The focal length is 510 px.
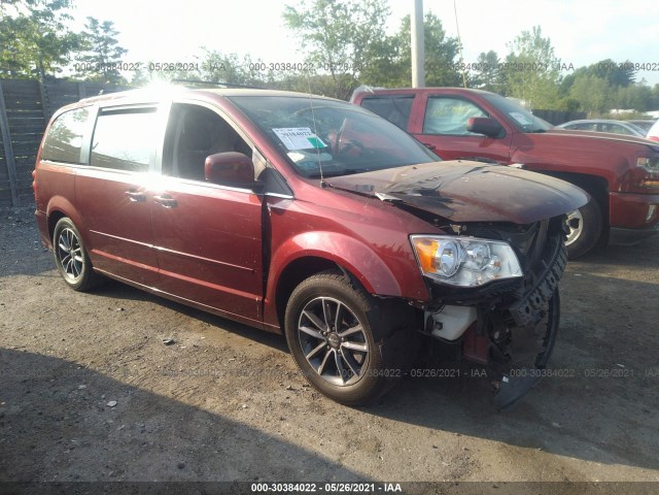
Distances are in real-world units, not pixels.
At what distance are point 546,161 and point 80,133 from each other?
4.93m

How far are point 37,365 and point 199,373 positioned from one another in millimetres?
1201

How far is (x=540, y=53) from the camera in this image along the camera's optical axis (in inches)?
1443

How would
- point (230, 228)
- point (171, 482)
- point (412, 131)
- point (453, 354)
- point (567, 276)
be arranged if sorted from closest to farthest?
point (171, 482) → point (453, 354) → point (230, 228) → point (567, 276) → point (412, 131)

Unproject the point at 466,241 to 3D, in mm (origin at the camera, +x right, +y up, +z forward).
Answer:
(690, 28, 2541)

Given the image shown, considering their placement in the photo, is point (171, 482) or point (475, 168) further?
point (475, 168)

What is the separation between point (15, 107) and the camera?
31.1 feet

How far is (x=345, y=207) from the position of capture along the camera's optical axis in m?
2.82

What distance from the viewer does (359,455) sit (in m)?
2.57

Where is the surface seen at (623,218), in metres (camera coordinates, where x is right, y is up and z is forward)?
(3.14, 0.31, 5.41)

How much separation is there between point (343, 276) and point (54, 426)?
1846mm

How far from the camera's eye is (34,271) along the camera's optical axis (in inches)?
233

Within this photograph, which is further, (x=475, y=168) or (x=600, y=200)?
(x=600, y=200)

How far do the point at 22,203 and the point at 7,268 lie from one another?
13.6ft

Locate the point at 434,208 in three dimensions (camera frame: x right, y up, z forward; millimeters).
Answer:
(533, 197, 2582)

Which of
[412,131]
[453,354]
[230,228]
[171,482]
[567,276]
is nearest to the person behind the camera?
[171,482]

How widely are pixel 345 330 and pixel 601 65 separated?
55748 mm

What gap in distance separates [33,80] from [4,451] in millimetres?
9141

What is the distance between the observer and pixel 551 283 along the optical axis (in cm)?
286

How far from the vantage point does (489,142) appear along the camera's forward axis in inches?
242

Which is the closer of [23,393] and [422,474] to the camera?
[422,474]

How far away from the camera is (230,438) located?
2.72 meters

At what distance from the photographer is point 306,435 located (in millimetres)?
2738
